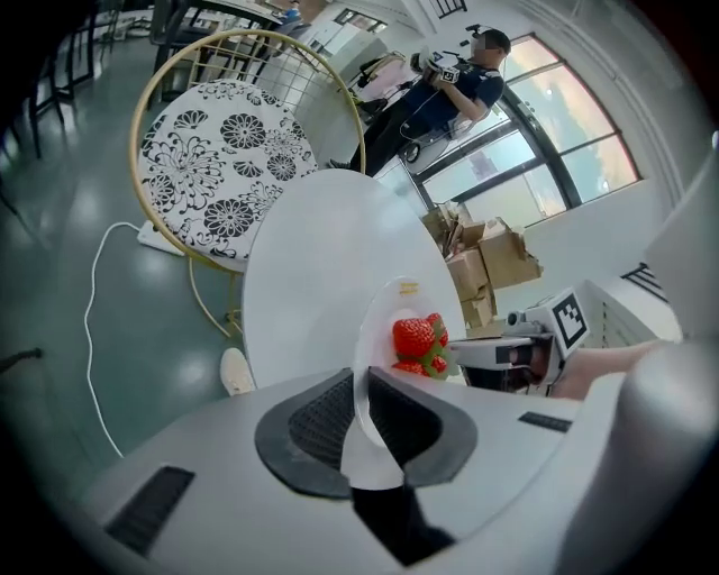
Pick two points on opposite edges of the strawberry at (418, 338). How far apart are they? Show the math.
True span ≈ 3.4 cm
Edges: (393, 338), (434, 338)
Span in the image = 434 − 393 = 41 px
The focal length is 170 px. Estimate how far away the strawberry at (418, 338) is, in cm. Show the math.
Distance from the camera = focal length × true span / span in the image = 170 × 3.4 / 41 = 14.1 cm
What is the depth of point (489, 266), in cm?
227.7
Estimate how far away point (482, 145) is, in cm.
227.6
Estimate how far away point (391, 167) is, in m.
2.900
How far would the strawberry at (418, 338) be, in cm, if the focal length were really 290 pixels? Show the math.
Distance from the camera = focal length × true span / span in the image = 290 × 3.4 / 41 = 24.0 cm
